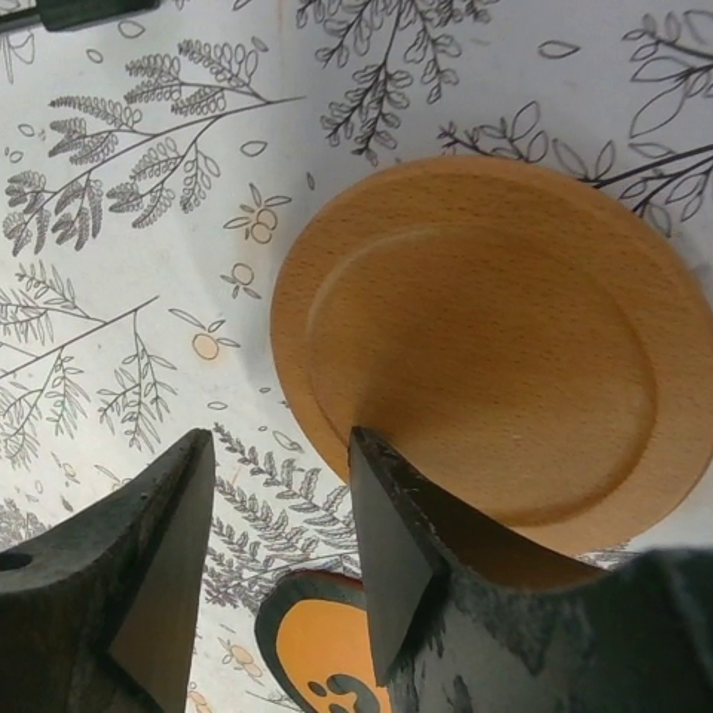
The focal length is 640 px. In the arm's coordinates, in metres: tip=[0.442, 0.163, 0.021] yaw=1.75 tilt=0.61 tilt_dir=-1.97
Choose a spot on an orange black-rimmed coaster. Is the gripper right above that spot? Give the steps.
Orange black-rimmed coaster: pixel (312, 615)
Spot straight below the gripper: (302, 421)
Error right in the picture ≈ -0.001 m
Error up in the picture ≈ -0.082 m
Picture right, in the arm's axes = (cos(yaw), sin(yaw)) = (cos(1.75), sin(1.75)) = (-0.178, 0.984)
Picture up, in the arm's axes = (-sin(yaw), cos(yaw)) = (-0.984, -0.178)
Move = error right × picture right + error up × picture up = -0.001 × (-0.178, 0.984) + (-0.082) × (-0.984, -0.178) = (0.081, 0.014) m
Target = tip + move = (0.442, 0.163) + (0.081, 0.014) = (0.523, 0.177) m
Distance to move = √(0.081² + 0.014²) = 0.082 m
Lined up (within 0.02 m)? 0.082 ≥ 0.02, so no
